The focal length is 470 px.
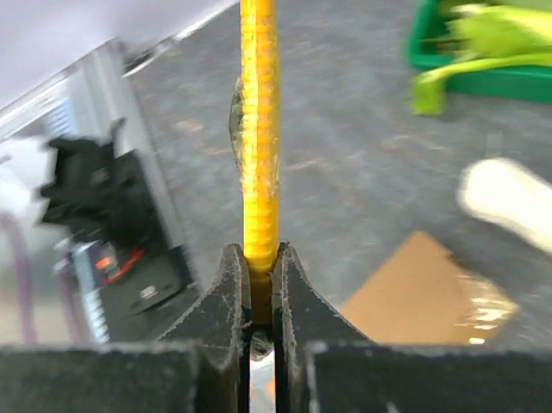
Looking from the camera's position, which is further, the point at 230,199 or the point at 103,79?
the point at 103,79

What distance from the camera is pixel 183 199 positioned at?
0.536m

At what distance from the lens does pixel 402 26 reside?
0.524m

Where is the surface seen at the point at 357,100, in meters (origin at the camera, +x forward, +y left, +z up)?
(0.508, -0.089, 0.115)

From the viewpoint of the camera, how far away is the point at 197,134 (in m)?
0.564

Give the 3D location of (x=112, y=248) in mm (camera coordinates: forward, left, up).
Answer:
(540, 189, -49)

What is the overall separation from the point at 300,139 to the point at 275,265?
1.319 feet

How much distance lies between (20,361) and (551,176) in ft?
1.526

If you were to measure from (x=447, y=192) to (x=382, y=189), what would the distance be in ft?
0.197

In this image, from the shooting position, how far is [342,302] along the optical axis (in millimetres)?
436

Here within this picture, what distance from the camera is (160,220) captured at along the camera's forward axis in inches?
20.87

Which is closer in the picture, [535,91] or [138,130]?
[535,91]

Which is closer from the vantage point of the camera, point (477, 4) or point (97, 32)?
point (477, 4)

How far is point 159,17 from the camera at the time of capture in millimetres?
680

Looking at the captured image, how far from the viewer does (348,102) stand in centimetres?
51.1

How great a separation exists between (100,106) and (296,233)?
347mm

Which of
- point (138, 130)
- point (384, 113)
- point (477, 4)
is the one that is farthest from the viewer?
point (138, 130)

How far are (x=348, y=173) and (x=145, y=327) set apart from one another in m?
0.265

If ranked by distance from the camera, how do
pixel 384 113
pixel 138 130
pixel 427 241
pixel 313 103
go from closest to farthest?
pixel 427 241 → pixel 384 113 → pixel 313 103 → pixel 138 130

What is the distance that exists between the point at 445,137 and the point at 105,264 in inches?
15.51

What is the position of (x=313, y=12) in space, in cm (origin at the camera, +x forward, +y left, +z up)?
(57.4, -4.7, 24.1)

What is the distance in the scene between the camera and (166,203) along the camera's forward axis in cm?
54.0

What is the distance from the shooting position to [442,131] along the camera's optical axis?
46.3 centimetres
